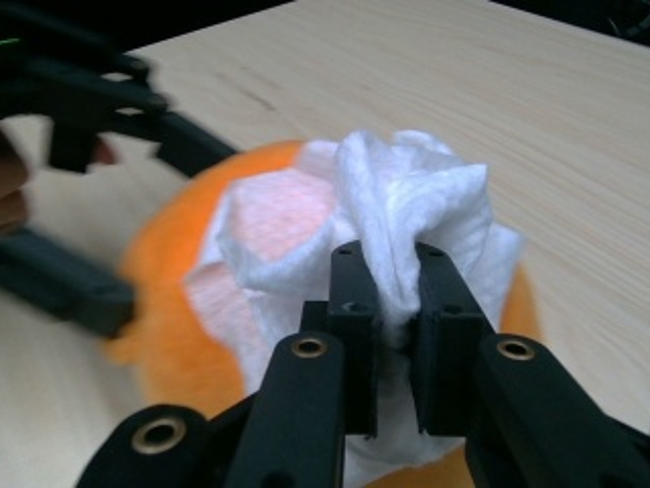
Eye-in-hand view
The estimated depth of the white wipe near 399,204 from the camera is 98 millimeters.
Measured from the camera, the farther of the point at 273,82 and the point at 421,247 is the point at 273,82.
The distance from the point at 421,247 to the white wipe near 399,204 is 11 millimeters.
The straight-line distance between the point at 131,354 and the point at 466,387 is 77 millimeters.
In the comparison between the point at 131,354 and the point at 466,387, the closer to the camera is the point at 466,387.
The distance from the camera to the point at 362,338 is 73 millimeters.
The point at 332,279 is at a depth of 84 millimeters.
